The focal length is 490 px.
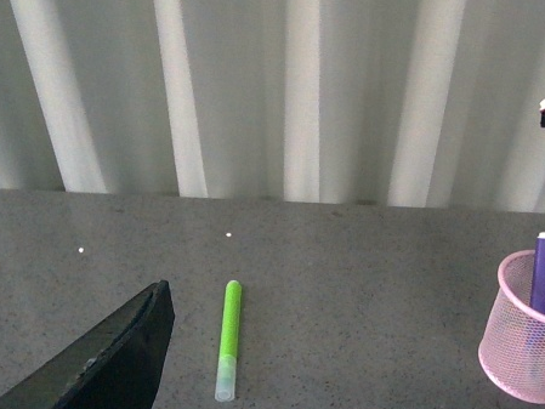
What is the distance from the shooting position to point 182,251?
1.879ft

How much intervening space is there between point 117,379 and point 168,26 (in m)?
0.52

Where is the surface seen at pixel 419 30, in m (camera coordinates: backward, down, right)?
(-0.537, -0.198, 0.168)

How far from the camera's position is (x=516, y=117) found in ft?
1.96

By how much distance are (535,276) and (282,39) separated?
379 millimetres

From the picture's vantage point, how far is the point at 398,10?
0.54m

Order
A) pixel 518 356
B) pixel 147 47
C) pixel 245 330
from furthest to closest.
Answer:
pixel 147 47, pixel 245 330, pixel 518 356

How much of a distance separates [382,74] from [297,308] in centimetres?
30.5

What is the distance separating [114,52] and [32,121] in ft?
0.53

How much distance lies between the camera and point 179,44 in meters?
0.55

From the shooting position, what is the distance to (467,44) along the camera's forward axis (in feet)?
1.73

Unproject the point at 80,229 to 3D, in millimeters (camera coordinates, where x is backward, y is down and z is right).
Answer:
(-613, 31, -232)

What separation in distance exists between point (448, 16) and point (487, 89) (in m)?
0.12

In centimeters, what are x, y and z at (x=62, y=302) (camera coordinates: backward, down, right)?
(-50.5, 9.8, -20.9)

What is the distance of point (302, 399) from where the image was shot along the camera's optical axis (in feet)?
1.31

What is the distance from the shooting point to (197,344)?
1.483ft

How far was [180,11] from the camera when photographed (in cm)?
52.5

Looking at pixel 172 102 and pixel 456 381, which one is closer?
pixel 456 381

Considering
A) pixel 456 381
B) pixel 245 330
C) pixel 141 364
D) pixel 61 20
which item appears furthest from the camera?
pixel 61 20

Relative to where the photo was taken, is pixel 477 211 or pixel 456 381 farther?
pixel 477 211

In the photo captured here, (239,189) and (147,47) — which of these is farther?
(239,189)

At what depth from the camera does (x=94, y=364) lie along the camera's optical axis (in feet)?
0.25

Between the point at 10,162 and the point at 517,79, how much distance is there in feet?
2.23
